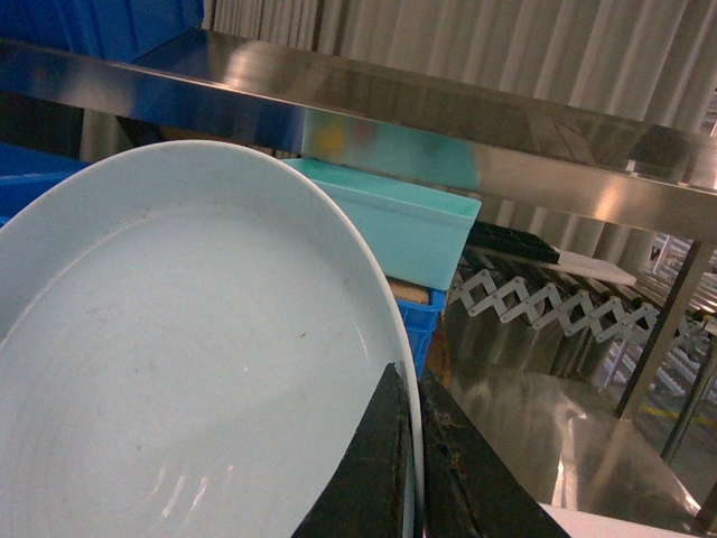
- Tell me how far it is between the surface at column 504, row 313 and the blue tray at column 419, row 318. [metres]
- My estimate is 1.046 m.
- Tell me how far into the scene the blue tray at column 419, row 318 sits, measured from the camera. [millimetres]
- The depth is 563 mm.
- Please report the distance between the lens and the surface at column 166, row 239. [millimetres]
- The camera is 145 mm from the surface at column 166, row 239.
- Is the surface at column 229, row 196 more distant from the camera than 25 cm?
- No
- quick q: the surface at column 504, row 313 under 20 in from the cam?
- No
